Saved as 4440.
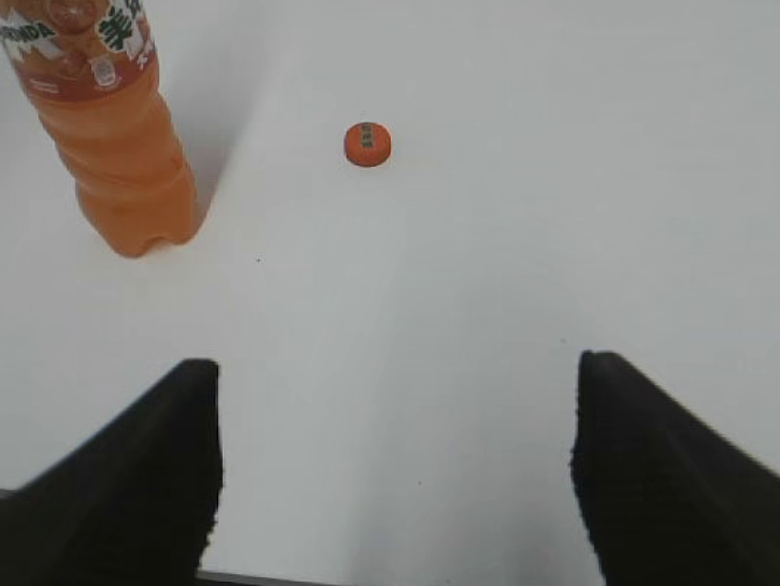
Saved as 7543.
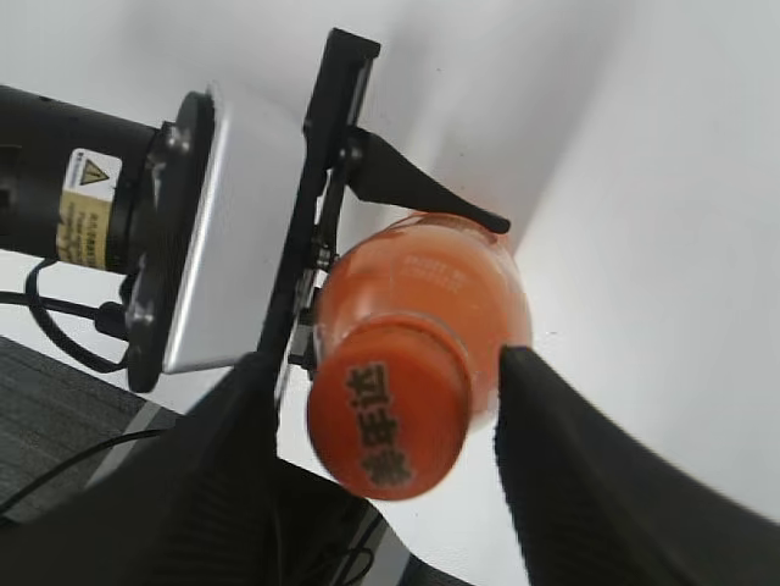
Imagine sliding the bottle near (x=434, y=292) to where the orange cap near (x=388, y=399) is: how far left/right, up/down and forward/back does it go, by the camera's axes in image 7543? left 1.0 cm, down 1.7 cm, back 3.4 cm
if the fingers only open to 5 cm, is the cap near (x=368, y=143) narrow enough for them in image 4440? yes
